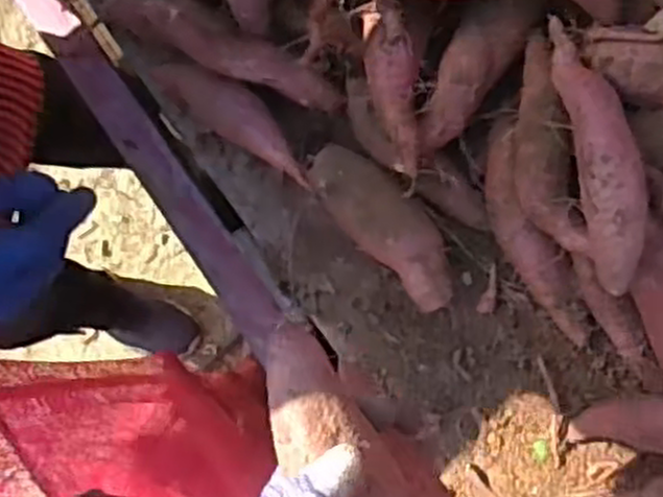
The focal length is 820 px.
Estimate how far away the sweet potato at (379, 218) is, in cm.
61.0
